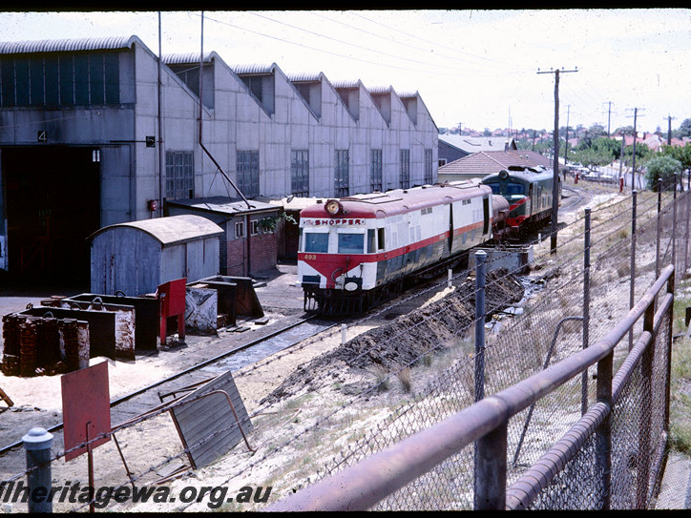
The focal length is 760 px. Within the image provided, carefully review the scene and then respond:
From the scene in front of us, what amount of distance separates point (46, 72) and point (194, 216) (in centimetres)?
819

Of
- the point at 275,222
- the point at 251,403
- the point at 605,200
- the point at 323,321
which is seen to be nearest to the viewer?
the point at 251,403

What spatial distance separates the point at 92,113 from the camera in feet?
93.7

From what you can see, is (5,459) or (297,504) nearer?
(297,504)

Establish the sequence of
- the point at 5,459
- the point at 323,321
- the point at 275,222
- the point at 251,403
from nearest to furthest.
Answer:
the point at 5,459 < the point at 251,403 < the point at 323,321 < the point at 275,222

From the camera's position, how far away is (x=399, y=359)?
16.6 metres

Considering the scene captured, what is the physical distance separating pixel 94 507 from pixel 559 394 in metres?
5.72

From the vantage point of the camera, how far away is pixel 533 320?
1695 centimetres

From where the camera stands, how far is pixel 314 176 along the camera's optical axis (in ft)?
137

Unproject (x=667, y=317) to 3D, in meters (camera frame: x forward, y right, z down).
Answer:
(7.08, 2.97, 0.54)

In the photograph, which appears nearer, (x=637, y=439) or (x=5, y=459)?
(x=637, y=439)

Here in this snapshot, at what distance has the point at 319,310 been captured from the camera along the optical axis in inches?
933

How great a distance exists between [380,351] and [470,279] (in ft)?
31.5

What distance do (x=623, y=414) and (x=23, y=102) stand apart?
95.2 ft

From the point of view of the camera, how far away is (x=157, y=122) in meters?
29.1

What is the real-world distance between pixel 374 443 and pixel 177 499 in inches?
103

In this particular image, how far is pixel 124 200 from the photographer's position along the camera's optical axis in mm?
28684

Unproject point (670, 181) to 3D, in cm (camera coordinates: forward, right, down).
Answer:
(1921, 813, -193)

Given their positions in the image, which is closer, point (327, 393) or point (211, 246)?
point (327, 393)

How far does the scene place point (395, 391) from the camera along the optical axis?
1292 cm

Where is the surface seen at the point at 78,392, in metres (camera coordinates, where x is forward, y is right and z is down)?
(8.88, -3.11, 1.56)

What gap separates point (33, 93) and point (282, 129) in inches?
497

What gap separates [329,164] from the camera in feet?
142
